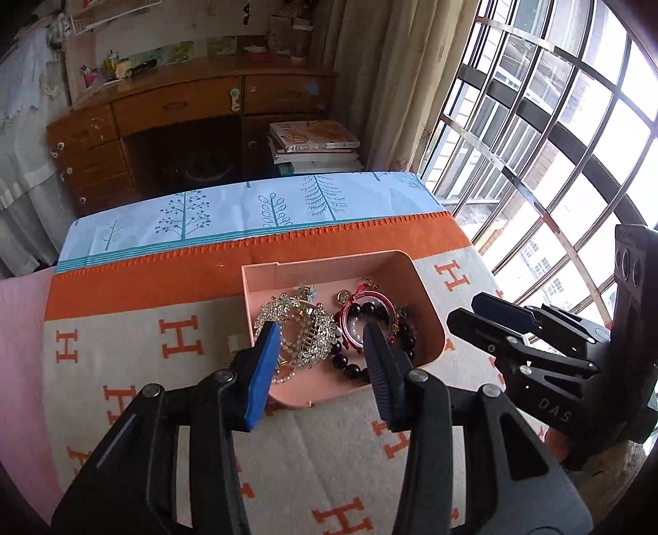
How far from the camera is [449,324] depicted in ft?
0.498

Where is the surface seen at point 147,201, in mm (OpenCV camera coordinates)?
(-279, -92, 328)

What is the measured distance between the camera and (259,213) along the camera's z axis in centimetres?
34.2

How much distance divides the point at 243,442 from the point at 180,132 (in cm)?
111.1

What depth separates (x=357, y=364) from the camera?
233mm

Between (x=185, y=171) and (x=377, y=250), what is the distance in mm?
1095

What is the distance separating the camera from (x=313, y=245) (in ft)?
1.051

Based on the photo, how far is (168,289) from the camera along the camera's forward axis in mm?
250

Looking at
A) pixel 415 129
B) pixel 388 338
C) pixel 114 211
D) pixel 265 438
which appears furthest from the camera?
pixel 415 129

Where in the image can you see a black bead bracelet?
[345,361]

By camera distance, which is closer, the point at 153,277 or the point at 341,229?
the point at 153,277

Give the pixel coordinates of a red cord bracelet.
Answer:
[362,309]

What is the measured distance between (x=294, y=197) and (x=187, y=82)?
69.1 cm

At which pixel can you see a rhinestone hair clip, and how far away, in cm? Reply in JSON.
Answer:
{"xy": [304, 331], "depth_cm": 22.1}

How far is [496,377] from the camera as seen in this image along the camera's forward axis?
239mm

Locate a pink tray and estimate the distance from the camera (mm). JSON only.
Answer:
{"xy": [423, 296], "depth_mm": 247}

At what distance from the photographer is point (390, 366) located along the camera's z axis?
86 mm

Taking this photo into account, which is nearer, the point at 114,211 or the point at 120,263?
the point at 120,263

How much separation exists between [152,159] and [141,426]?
1220 millimetres

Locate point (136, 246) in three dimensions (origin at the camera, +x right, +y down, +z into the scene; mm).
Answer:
(-252, -17, 276)

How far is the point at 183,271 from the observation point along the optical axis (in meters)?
0.267
